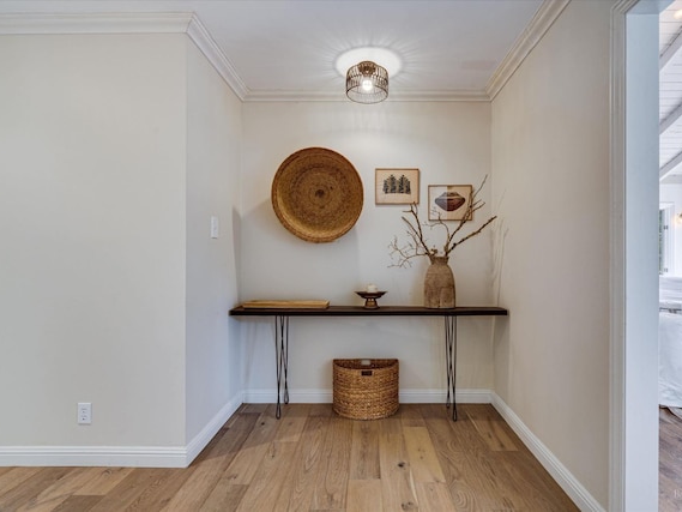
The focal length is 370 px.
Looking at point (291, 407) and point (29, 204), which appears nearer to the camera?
point (29, 204)

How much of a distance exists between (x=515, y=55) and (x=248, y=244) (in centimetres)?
224

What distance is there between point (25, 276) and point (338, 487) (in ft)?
6.49

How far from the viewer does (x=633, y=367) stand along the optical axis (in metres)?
1.41

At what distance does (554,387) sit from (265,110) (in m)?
2.70

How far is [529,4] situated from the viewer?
1.96m

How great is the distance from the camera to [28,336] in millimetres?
1979

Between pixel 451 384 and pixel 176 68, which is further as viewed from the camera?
pixel 451 384

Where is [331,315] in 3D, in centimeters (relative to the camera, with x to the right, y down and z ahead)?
(-7, 44, 273)

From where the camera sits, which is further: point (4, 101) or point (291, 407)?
point (291, 407)

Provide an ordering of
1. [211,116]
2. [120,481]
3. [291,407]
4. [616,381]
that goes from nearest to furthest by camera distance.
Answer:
[616,381] < [120,481] < [211,116] < [291,407]

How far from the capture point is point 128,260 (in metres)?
1.99

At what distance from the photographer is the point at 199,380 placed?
7.18ft

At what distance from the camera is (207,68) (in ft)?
7.53

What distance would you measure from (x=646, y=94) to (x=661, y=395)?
249cm

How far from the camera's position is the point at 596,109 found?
5.24 ft

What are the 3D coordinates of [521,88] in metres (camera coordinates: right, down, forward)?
(1.13, -1.05, 2.37)

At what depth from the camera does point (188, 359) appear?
2.04 meters

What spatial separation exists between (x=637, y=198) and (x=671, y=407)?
7.60 ft

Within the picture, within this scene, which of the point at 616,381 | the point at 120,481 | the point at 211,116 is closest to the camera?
the point at 616,381

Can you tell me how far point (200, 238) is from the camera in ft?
7.20

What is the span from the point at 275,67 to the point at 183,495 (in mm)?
2587

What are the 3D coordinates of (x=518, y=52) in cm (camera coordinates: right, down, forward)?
(109, -125, 232)
